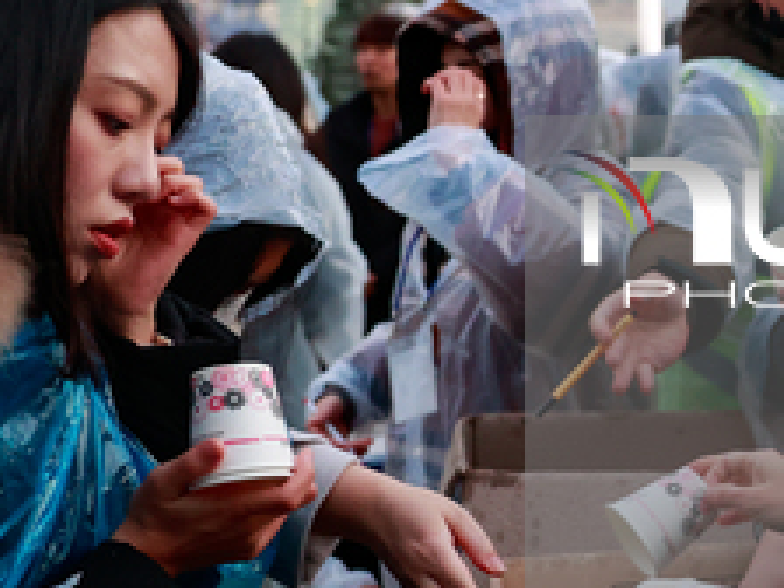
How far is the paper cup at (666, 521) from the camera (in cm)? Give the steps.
Edge pixels: (613, 533), (706, 484)
Actual size: about 13.4 cm
Apparent size = sqrt((706 - 613)^2 + (533 - 484)^2) = 105 px
Focal length: about 1390 px
Distance from the camera = focal length * actual size / apparent size = 1390 * 13.4 / 105 = 177.4 cm
